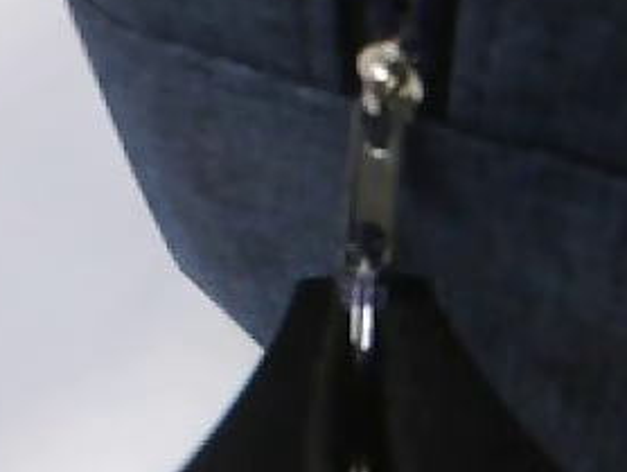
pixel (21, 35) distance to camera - 0.251 m
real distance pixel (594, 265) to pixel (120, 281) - 0.120 m
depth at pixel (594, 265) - 0.102 m
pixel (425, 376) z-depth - 0.096 m
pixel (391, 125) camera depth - 0.100 m
